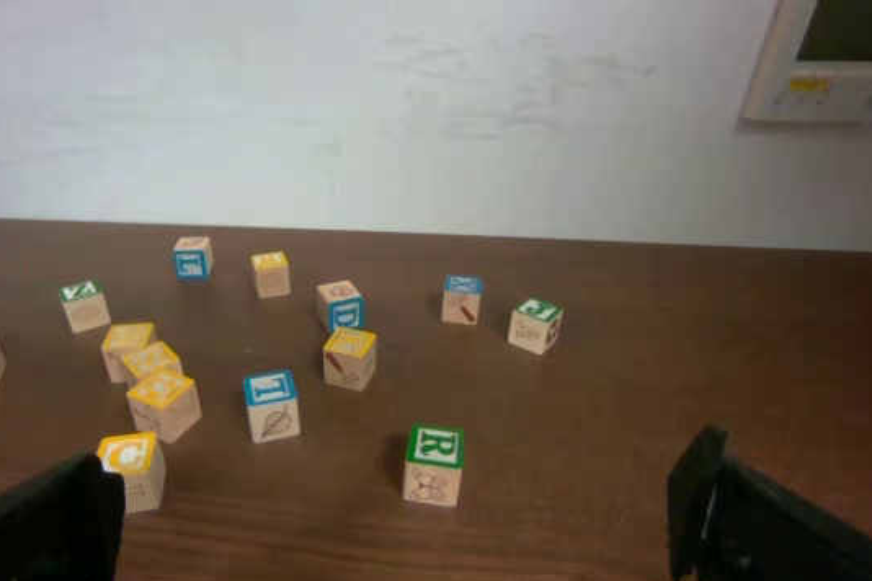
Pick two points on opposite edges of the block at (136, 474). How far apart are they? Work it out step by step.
True size ≈ 4.2 cm
Edges: (124, 437), (148, 509)
Size in pixels = √((148 − 124)² + (509 − 437)²) = 76 px
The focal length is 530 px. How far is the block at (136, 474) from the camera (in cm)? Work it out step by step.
Distance from the camera = focal length × true size / size in pixels = 530 × 4.2 / 76 = 29.3 cm
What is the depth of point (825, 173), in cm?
57.8
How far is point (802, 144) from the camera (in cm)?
56.4
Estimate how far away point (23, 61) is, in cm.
56.7
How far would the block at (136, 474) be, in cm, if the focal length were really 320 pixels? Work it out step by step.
Distance from the camera = focal length × true size / size in pixels = 320 × 4.2 / 76 = 17.7 cm
